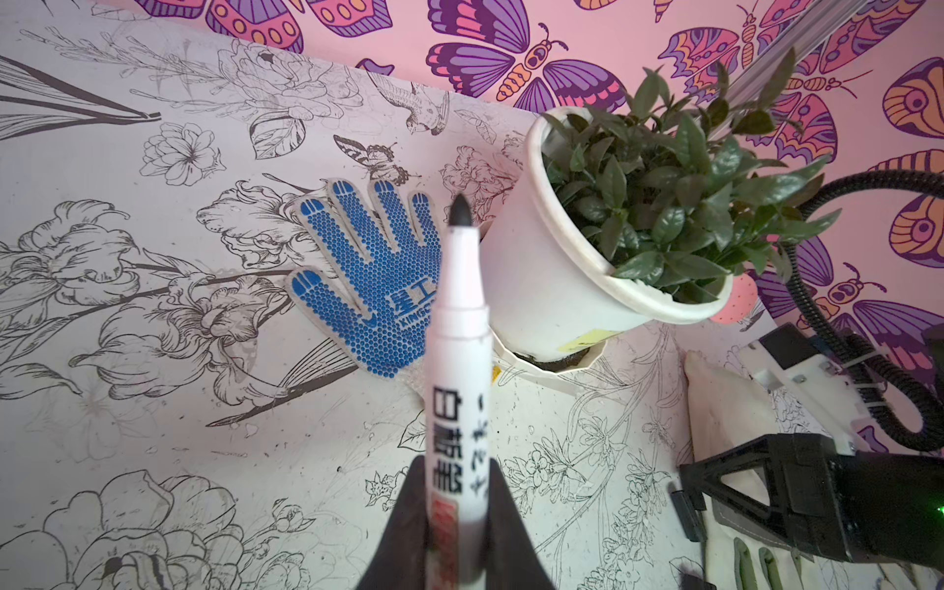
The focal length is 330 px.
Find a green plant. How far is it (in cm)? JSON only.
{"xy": [663, 193], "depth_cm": 17.5}
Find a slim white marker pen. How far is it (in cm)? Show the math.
Pixel: (457, 363)
Edges: (425, 392), (488, 392)
Apparent span = 488 − 425 = 63 px
Real span ≈ 1.2 cm
Distance = focal length × real span / apparent span = 330 × 1.2 / 63 = 6.3 cm
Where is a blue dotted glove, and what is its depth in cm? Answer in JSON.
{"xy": [385, 267], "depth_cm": 28.8}
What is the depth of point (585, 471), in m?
0.277
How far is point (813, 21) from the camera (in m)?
0.484
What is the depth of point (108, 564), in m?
0.162
